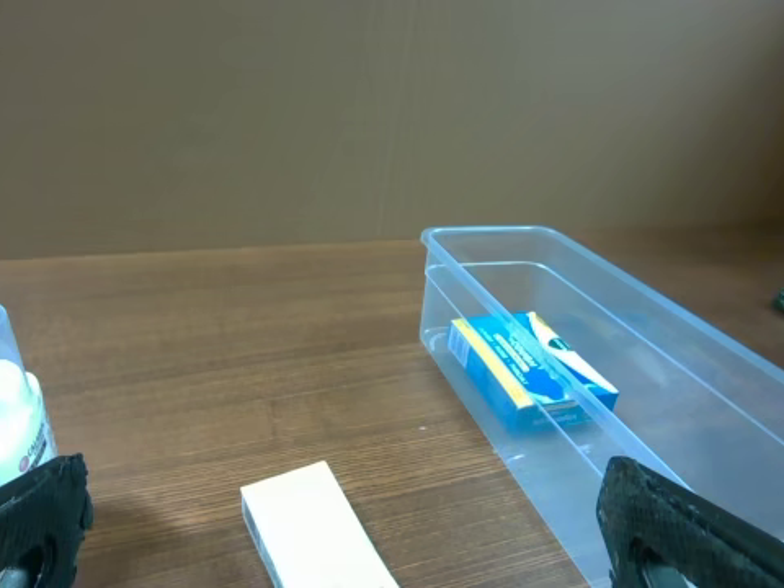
### In a top-bottom mirrored copy of this photo, which side shows the container located at [717, 418], right or left?
Right.

### To tow the container located at [717, 418] further from the centre of the photo, which side of it should the rope be tied to, right or left?
Right.

